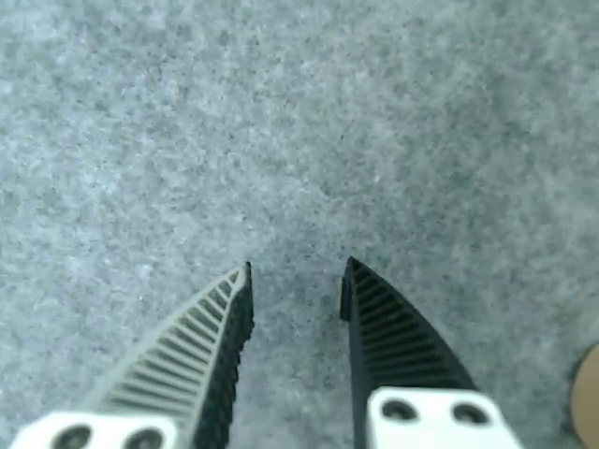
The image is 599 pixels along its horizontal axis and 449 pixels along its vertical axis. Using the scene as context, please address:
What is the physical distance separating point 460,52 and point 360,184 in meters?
0.044

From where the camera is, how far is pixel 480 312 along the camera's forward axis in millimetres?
133

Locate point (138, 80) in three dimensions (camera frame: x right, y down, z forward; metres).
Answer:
(-0.043, -0.039, 0.113)

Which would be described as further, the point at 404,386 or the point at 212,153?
the point at 212,153

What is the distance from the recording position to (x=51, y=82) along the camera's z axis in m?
0.112

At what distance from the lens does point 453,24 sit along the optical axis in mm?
114

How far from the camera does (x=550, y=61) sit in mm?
118

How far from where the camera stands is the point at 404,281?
13.0cm

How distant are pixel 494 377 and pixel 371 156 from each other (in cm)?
8.3

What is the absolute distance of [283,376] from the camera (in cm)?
13.4

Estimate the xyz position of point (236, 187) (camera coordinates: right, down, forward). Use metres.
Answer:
(-0.018, -0.011, 0.121)

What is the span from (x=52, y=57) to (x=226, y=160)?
52mm

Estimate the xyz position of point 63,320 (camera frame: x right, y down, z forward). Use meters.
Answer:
(-0.070, 0.028, 0.127)

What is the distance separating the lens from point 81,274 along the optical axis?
0.124m

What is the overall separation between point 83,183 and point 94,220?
0.011m

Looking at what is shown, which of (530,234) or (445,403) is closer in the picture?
(445,403)

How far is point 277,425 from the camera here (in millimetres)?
138

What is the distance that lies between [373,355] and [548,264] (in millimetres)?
75

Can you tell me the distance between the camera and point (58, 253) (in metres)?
0.122

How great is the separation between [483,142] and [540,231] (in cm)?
3.3
